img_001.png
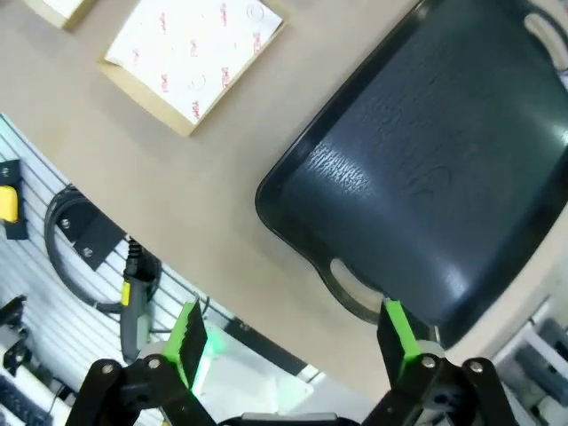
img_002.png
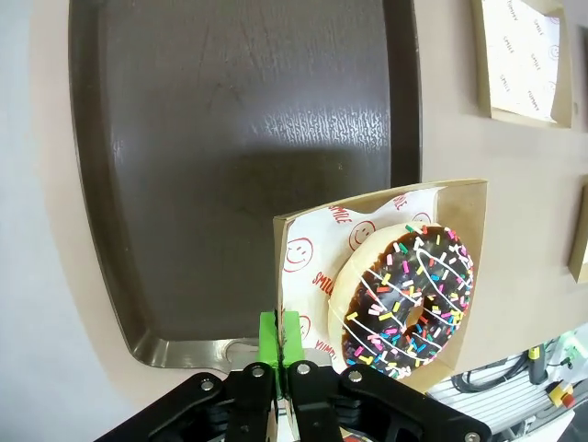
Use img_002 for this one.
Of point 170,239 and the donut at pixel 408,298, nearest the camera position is the donut at pixel 408,298.
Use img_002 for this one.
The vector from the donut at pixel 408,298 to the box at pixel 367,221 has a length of 4.6 cm.
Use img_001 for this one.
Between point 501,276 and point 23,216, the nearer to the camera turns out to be point 501,276.
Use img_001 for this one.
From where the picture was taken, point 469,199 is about 30.4 cm away.
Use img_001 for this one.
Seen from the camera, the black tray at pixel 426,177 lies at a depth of 29.7 cm.
